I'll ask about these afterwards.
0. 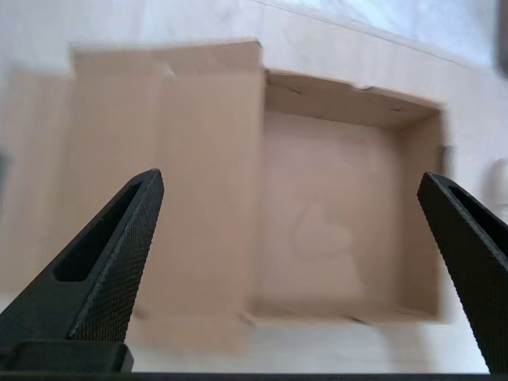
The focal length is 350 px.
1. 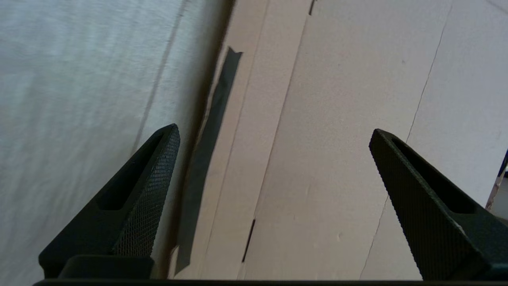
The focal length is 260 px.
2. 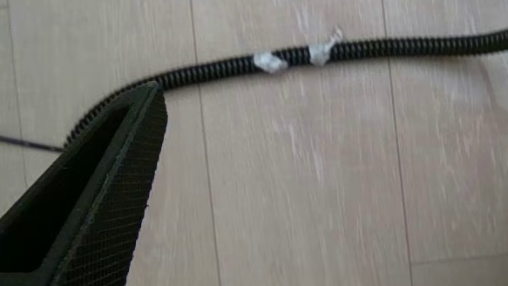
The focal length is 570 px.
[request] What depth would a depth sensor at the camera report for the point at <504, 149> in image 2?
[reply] 58.4 cm
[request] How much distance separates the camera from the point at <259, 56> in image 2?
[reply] 61.5 cm
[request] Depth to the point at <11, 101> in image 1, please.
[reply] 13.0 cm
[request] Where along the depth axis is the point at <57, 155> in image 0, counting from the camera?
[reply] 56.3 cm
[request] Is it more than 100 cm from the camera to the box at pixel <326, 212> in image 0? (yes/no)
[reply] no
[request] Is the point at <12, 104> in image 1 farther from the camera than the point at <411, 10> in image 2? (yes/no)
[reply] no
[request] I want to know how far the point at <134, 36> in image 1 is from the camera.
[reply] 15.8 cm
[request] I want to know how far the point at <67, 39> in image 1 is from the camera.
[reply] 13.8 cm
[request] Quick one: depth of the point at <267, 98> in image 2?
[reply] 63.6 cm
